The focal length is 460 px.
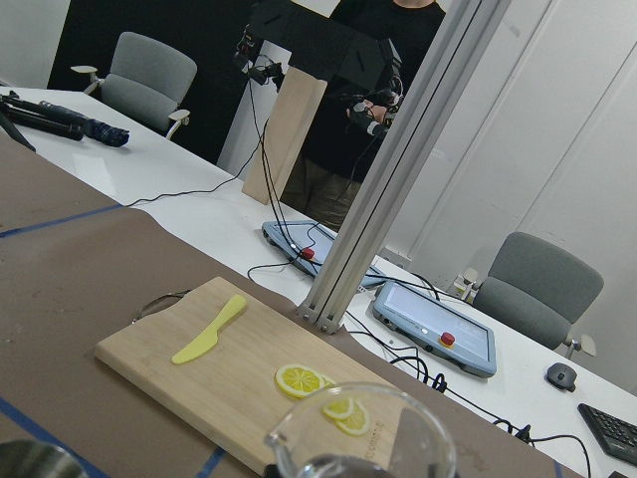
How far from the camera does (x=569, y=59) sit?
7.084ft

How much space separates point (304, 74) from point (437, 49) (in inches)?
29.51

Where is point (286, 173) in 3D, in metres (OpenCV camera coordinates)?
(-0.102, -0.194, 1.401)

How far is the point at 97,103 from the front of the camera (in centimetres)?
159.2

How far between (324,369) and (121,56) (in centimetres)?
247.8

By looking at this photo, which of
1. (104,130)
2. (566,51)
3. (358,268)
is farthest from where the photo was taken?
(566,51)

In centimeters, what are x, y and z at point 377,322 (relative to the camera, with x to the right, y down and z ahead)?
(13.0, 18.9, 102.8)

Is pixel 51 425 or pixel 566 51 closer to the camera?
pixel 51 425

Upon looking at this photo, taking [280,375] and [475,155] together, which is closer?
[280,375]

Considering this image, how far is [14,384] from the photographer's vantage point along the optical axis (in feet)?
1.38

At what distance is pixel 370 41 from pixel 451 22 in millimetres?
670

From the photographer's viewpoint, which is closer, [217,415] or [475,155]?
[217,415]

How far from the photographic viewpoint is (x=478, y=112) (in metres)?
2.34

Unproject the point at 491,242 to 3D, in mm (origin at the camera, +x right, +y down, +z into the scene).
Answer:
(929, 27, 2494)

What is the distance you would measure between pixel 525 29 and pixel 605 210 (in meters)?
0.97

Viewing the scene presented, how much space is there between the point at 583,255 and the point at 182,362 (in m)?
2.40

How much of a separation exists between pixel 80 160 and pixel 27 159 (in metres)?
0.34

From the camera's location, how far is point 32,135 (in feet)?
3.74

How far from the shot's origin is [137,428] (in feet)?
1.43

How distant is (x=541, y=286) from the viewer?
2.06 m

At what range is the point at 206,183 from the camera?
1.34 meters

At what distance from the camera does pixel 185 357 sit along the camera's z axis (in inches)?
20.26

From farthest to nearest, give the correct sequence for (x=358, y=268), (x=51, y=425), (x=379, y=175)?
(x=358, y=268), (x=379, y=175), (x=51, y=425)
